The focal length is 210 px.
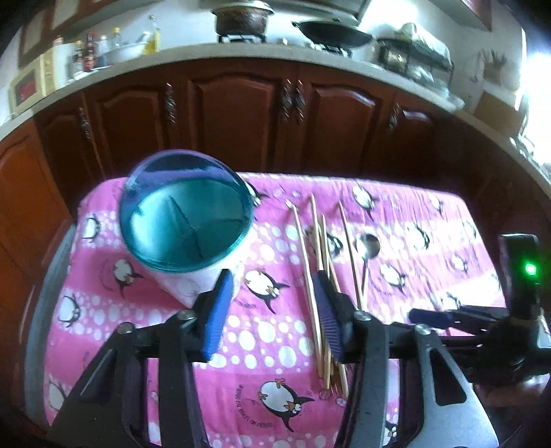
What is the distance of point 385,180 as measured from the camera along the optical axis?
90.7 centimetres

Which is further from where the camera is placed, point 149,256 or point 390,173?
point 390,173

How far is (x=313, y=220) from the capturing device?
0.310 meters

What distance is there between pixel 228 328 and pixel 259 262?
9.8 cm

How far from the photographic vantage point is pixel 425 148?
0.781 m

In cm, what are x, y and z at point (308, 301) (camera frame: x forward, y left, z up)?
(24.3, -4.3, -9.1)

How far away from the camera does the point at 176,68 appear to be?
48.8 centimetres

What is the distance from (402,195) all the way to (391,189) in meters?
0.025

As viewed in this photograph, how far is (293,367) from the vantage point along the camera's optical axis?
18.6cm

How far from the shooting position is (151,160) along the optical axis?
17.5cm

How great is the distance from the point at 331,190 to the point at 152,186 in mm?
260

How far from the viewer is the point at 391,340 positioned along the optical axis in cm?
6.5

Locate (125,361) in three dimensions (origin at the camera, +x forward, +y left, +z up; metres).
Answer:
(0.048, 0.051, -0.047)

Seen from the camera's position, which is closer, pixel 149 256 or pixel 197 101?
pixel 149 256

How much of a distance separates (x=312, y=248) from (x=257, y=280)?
94mm

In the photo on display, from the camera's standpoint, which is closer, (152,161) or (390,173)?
(152,161)

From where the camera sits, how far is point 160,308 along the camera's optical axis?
214mm
